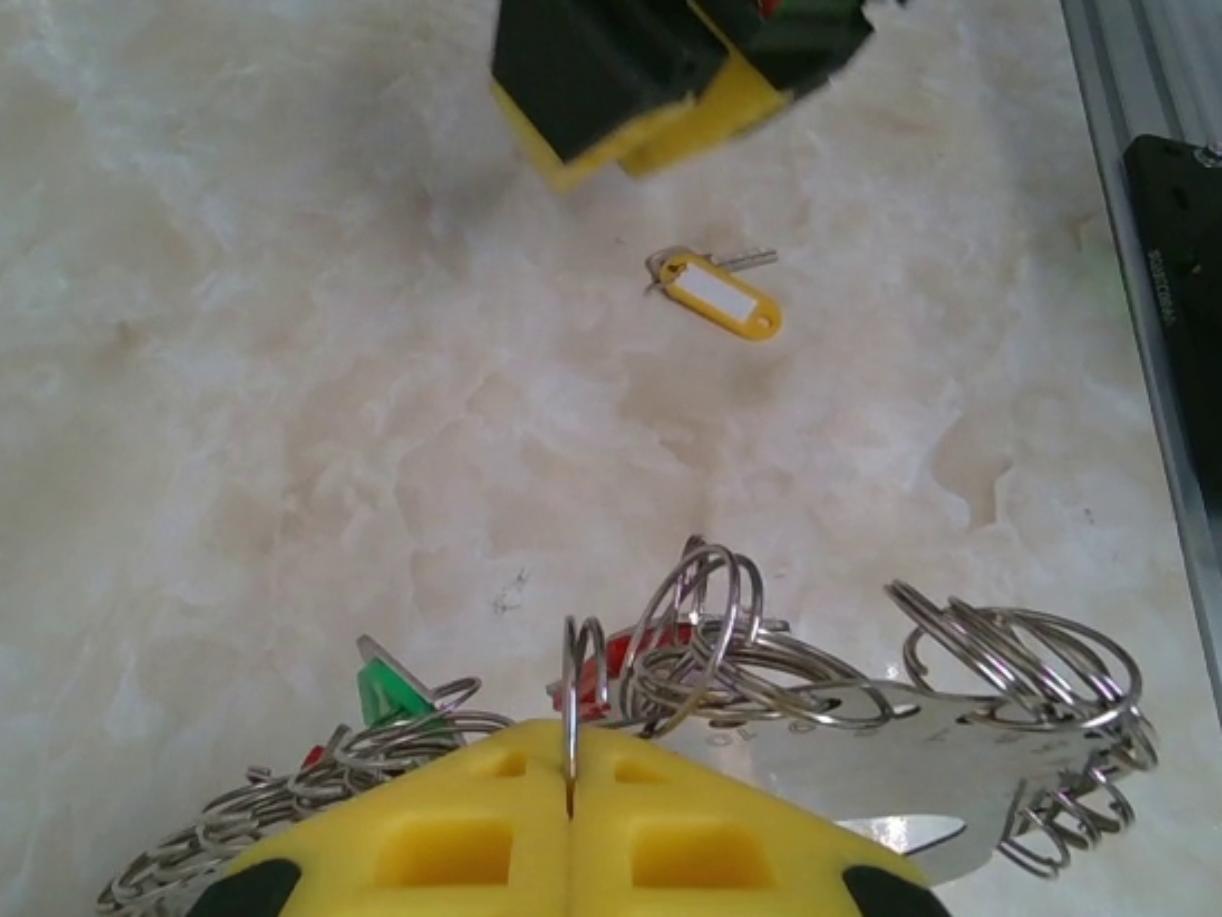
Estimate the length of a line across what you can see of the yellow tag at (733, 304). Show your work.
Actual size ≈ 4.8 cm
Endpoints: (665, 263), (776, 330)
Size in the image = √((776 - 665)² + (330 - 263)²) = 130 px
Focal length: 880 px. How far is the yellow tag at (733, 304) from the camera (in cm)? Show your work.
Distance = focal length × actual size / size in the image = 880 × 4.8 / 130 = 32.5 cm
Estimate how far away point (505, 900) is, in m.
0.060
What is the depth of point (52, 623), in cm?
23.3
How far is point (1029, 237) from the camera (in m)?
0.372
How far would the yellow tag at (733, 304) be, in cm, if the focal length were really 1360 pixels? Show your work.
Distance = focal length × actual size / size in the image = 1360 × 4.8 / 130 = 50.2 cm
